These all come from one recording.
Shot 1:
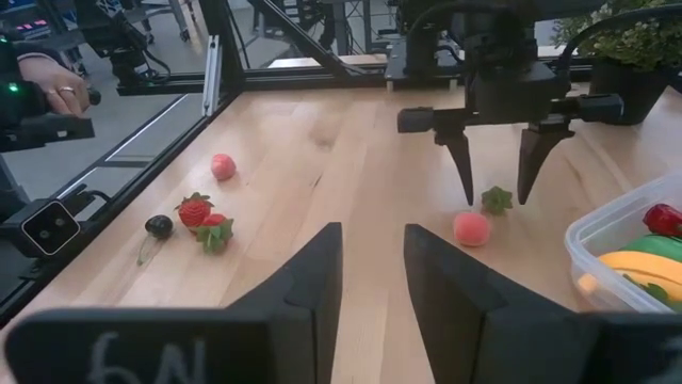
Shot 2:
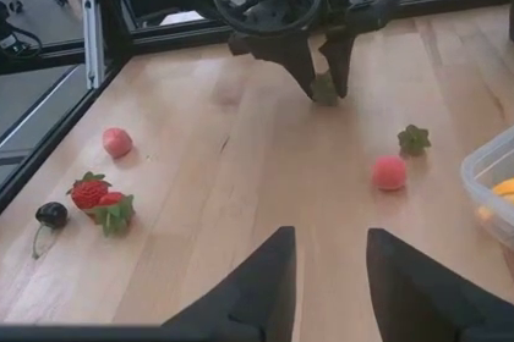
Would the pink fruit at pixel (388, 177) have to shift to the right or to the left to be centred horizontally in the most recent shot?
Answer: Left.
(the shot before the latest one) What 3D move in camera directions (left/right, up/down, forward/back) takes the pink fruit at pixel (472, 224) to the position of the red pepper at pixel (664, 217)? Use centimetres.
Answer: 13.4 cm right / 1.0 cm up / 4.2 cm back.
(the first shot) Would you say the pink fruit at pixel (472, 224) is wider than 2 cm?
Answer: Yes.
